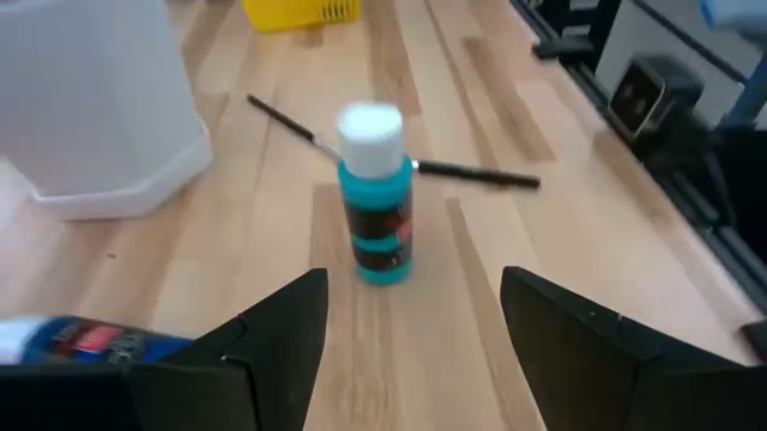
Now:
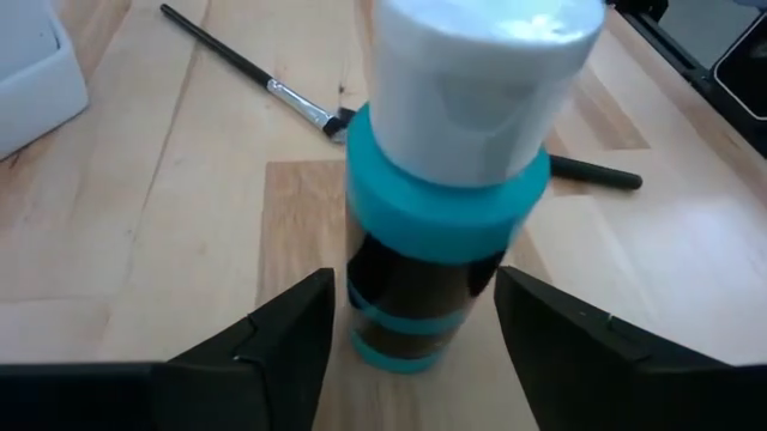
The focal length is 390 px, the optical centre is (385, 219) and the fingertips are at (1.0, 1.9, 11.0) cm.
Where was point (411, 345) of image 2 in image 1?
[383, 259]
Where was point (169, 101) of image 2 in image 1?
[257, 152]
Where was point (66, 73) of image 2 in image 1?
[205, 145]
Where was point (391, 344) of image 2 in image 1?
[372, 260]
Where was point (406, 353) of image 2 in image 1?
[383, 266]
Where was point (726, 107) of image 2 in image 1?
[619, 128]
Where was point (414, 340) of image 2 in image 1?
[383, 255]
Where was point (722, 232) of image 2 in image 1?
[592, 211]
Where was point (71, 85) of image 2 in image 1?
[206, 150]
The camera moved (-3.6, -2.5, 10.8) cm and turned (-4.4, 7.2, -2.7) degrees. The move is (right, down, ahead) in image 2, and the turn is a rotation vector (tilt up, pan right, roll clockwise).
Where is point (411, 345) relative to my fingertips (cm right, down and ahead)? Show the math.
Match in image 1: (383, 259)
Lens distortion: small
Without the rotation = (383, 259) rotated by (4.4, -7.2, 2.7) degrees = (333, 228)
Shift in y = 228 - 345 = -117 px
Pixels from centre = 228 - 219 = 9 px
Depth = (focal length * move down - pixels from centre * move ahead) / shift = (390 * (-2.5) - 9 * 10.8) / (-117) = (-975 - 97.2) / (-117) = -1072.2 / (-117) = 9.2 cm
Right of the camera = (x - centre x) * depth / focal length = (411 - 385) * 9.2 / 390 = 0.6 cm
Down from the camera = (y - centre y) * depth / focal length = (345 - 219) * 9.2 / 390 = 3.0 cm
Offset = (right, down, depth) - fingertips = (0.6, 3.0, 9.2) - (1.0, 1.9, 11.0) = (-0.4, 1.1, -1.8) cm
Between the fingers? yes
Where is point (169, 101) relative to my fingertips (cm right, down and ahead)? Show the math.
Match in image 1: (257, 152)
Lens distortion: small
Without the rotation = (257, 152) rotated by (4.4, -7.2, 2.7) degrees = (202, 109)
Shift in x = 202 - 169 = 33 px
Pixels from centre = 202 - 385 = -183 px
Depth = (focal length * move right - pixels from centre * move ahead) / shift = (390 * (-3.6) - (-183) * 10.8) / 33 = (-1404 - (-1976.4)) / 33 = 572.4 / 33 = 17.3 cm
Right of the camera ~ -9.7 cm
Down from the camera ~ -5.3 cm
Offset = (right, down, depth) - fingertips = (-9.7, -5.3, 17.3) - (1.0, 1.9, 11.0) = (-10.7, -7.2, 6.3) cm
Between the fingers? no
